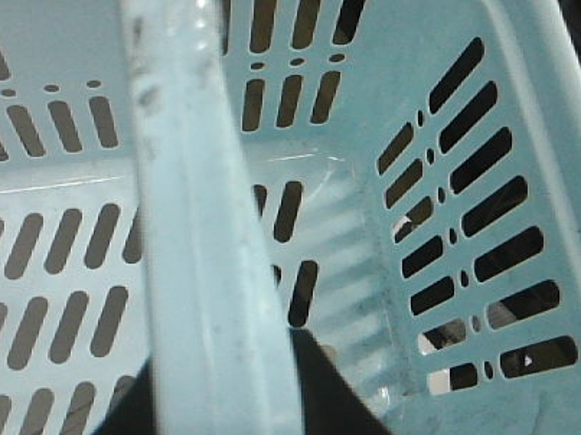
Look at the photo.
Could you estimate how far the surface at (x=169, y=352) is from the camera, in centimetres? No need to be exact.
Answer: 8 centimetres
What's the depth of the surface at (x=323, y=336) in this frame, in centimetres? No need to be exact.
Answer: 34 centimetres
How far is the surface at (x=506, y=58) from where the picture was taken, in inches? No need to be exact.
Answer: 9 inches
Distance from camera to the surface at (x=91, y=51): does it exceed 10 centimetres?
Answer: yes
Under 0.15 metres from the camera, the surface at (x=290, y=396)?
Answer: yes
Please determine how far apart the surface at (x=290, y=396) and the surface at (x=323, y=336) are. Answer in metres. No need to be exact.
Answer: 0.26 metres
